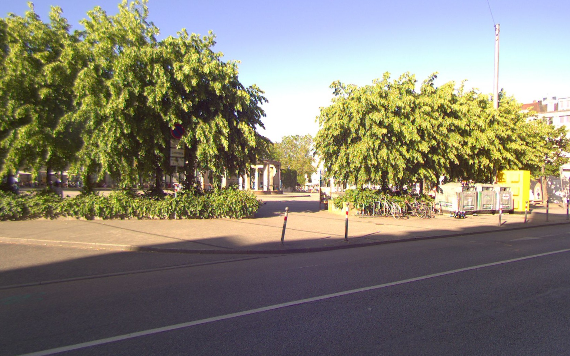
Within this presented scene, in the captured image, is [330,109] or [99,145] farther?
[330,109]

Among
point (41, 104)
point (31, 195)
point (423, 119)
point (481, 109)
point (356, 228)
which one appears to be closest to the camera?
point (356, 228)

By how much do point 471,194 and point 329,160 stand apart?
752 cm

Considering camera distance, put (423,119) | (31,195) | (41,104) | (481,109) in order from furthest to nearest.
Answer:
1. (481,109)
2. (423,119)
3. (31,195)
4. (41,104)

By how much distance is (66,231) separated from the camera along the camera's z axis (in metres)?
9.85

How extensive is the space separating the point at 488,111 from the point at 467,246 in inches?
536

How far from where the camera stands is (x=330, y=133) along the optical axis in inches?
654

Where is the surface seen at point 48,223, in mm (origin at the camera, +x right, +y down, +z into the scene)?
(-7516, 1408, 11090)

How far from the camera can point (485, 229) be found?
40.2ft

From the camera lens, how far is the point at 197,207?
1373cm

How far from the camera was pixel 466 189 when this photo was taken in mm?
16715

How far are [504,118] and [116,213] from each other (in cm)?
2028

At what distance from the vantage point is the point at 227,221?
12.3m

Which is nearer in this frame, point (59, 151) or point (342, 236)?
point (342, 236)

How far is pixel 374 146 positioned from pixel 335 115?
2416 mm

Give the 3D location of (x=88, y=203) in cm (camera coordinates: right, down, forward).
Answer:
(-732, 93, 1291)

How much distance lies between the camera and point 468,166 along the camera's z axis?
20123mm

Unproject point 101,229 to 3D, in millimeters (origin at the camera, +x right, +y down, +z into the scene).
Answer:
(-5402, 1463, 10202)

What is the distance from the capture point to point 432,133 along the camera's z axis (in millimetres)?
16503

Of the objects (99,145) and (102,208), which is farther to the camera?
(102,208)

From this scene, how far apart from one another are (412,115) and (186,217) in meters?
11.4

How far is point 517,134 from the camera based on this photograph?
20.3 meters

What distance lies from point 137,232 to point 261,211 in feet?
21.9
